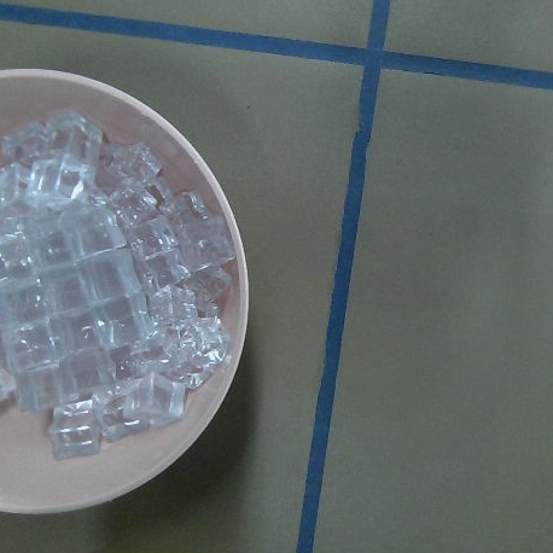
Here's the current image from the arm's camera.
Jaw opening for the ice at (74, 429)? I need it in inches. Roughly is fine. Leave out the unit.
1
